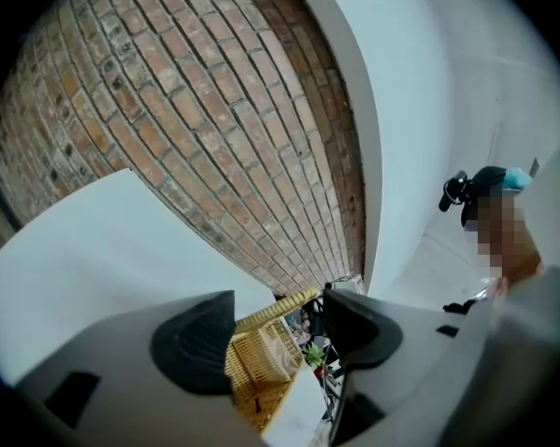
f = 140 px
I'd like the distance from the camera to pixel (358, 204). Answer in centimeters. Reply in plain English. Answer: The range from the camera to pixel (358, 204) is 70.4 centimeters.
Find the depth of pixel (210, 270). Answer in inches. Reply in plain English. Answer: Pixel (210, 270) appears at a camera distance of 15.0 inches.
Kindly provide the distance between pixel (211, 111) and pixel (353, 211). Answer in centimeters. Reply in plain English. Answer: A string stretched from pixel (211, 111) to pixel (353, 211) would measure 75.1 centimeters.
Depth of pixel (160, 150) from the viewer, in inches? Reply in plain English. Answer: The camera is separated from pixel (160, 150) by 10.6 inches.
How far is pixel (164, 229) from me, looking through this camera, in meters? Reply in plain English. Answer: From where the picture was taken, pixel (164, 229) is about 0.287 meters away.
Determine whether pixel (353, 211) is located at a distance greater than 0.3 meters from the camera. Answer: yes
